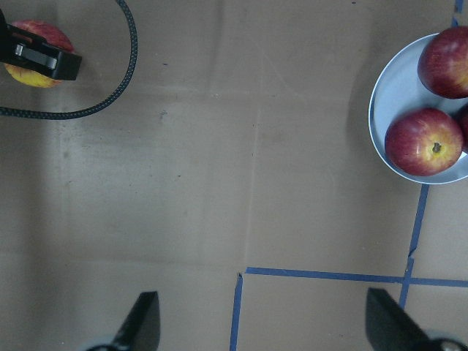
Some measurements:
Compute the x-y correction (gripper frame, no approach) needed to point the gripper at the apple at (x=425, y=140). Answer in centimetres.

19.4cm right and 7.7cm up

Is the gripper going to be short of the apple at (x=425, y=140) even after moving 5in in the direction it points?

Yes

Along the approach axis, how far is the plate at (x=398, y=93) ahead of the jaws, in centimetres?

About 27.4cm

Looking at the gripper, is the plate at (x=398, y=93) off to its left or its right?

Right

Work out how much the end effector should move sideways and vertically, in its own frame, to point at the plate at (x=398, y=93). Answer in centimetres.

19.1cm right and 13.6cm up

